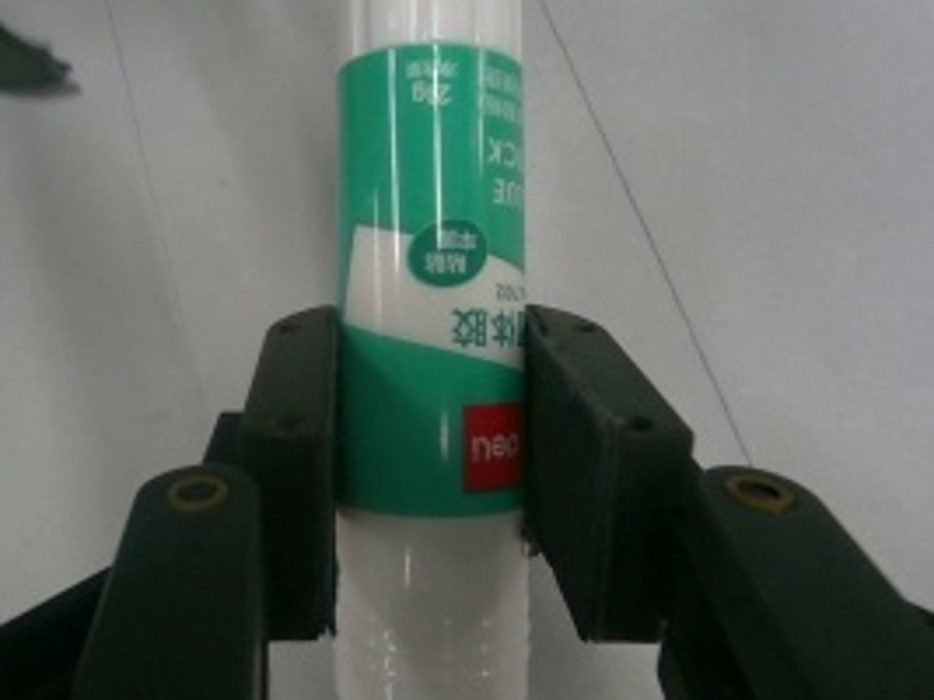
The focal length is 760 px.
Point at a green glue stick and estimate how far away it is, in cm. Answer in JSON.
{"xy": [432, 565], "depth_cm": 8.0}
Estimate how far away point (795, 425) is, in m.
0.129
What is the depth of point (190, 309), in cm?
15.8
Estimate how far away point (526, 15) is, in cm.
15.7
